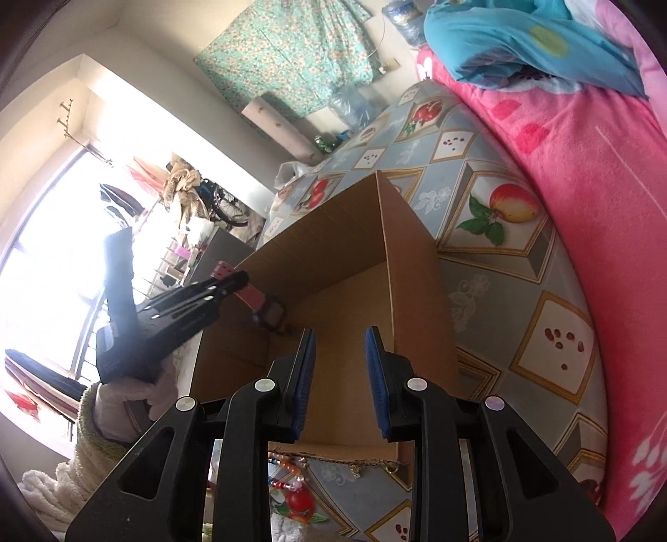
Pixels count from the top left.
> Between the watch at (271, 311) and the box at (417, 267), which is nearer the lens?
the box
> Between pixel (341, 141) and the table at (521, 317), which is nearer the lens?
the table at (521, 317)
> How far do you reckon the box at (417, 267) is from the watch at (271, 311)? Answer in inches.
7.6 in
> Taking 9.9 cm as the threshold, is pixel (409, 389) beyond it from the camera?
No
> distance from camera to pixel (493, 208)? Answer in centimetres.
21.2 cm, roughly.
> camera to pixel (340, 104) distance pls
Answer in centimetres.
Looks like 155.6 cm.
